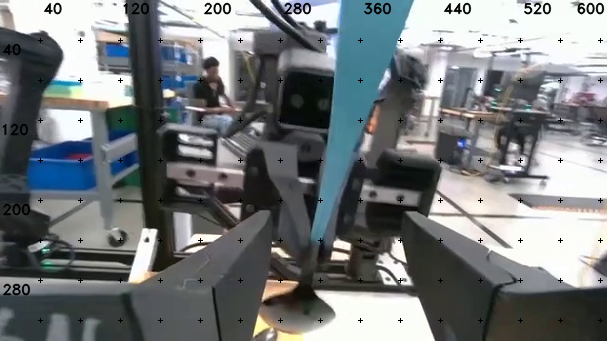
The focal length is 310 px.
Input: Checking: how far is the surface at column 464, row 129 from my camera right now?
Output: That's 4.52 m.
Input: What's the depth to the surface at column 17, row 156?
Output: About 0.51 m from the camera.
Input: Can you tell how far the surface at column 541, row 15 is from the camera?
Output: Around 3.68 m.
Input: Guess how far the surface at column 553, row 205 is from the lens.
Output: I'd say 3.34 m.
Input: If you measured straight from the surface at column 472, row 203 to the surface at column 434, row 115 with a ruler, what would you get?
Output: 2.08 m or so.
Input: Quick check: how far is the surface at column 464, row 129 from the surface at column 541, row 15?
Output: Roughly 1.59 m.
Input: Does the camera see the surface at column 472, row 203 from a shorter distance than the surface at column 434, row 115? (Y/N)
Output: Y
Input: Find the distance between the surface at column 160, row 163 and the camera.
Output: I'd estimate 0.19 m.
